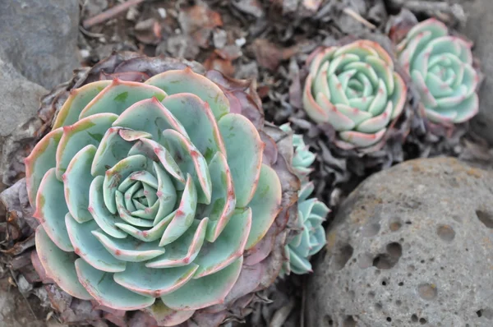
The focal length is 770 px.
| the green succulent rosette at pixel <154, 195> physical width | 0.142 m |
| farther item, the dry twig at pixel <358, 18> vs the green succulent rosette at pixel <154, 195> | the dry twig |
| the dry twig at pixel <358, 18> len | 0.030 m |
